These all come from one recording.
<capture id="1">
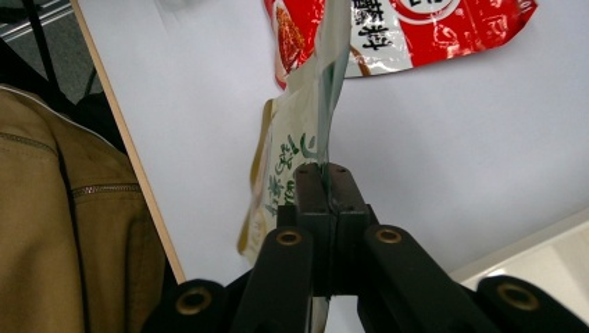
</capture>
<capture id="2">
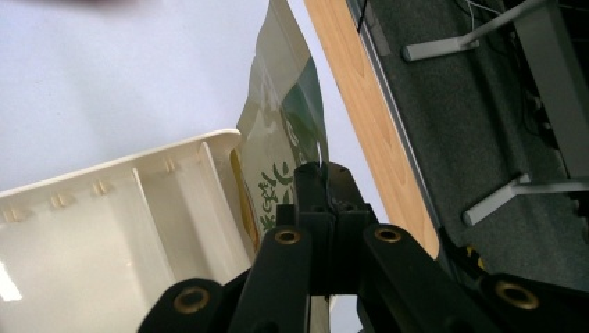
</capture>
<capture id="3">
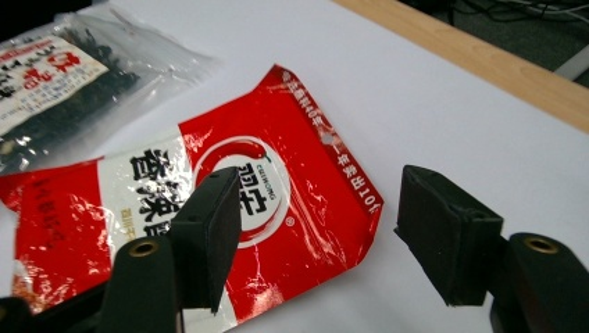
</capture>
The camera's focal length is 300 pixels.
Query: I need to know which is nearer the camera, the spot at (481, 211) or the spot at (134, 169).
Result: It looks like the spot at (481, 211) is nearer.
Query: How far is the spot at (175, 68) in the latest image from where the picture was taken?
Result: 27.0 centimeters.
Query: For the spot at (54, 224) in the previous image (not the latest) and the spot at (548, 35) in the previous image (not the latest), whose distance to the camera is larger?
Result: The spot at (548, 35) in the previous image (not the latest) lies farther out.
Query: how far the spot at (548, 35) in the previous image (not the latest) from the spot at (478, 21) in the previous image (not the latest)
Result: It comes to 44.7 centimeters.
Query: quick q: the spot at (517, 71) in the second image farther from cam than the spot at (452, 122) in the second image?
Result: Yes.
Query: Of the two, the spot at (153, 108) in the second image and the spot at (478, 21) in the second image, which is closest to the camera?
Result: The spot at (153, 108) in the second image.
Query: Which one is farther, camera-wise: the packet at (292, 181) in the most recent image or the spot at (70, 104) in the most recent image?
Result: The spot at (70, 104) in the most recent image is the more distant one.
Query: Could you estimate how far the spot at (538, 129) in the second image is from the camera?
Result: The camera is 169.7 centimeters from the spot at (538, 129) in the second image.
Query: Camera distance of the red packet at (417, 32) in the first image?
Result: The camera is 25.8 centimeters from the red packet at (417, 32) in the first image.
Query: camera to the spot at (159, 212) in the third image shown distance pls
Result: About 19.3 centimeters from the camera.
